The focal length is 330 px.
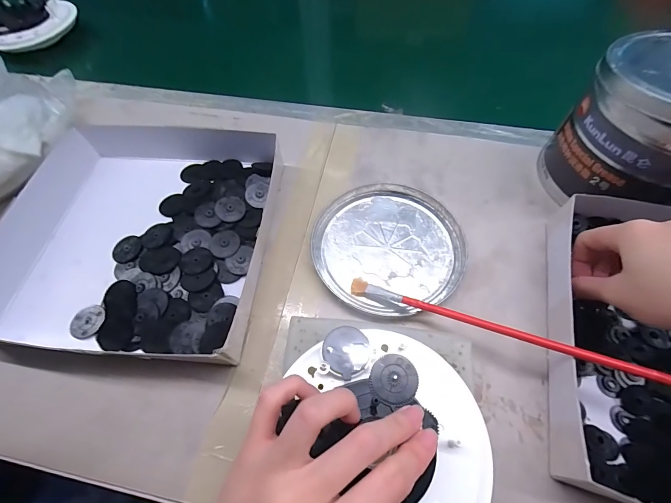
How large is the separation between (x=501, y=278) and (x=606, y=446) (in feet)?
0.411

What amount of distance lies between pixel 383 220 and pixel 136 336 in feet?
0.736

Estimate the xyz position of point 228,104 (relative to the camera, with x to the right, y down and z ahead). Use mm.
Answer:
(-130, -178, 398)

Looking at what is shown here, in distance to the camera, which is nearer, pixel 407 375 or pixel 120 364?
pixel 407 375

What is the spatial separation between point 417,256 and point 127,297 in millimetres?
242

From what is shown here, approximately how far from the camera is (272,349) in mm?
251

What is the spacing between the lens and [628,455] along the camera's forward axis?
0.209 m

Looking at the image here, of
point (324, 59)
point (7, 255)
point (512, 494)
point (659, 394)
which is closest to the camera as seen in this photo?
point (512, 494)

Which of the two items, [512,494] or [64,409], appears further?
[64,409]

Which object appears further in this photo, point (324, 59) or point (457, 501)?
point (324, 59)

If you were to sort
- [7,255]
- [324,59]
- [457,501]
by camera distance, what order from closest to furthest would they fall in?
[457,501] < [7,255] < [324,59]

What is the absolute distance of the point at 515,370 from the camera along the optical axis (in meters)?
0.239

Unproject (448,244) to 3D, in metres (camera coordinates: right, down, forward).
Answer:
(0.100, -0.006, 0.290)

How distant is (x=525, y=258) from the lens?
27.7 cm

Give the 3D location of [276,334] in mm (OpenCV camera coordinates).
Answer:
(-46, 65, 257)

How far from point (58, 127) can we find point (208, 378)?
0.315m

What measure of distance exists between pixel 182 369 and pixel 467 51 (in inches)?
29.53

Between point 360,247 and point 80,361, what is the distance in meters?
0.236

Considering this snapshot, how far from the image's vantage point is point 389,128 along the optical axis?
362mm

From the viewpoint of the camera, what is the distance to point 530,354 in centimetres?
24.4

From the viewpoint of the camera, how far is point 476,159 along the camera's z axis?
1.104 ft

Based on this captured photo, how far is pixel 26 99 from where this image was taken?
0.320m

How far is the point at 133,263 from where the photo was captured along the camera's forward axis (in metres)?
0.284
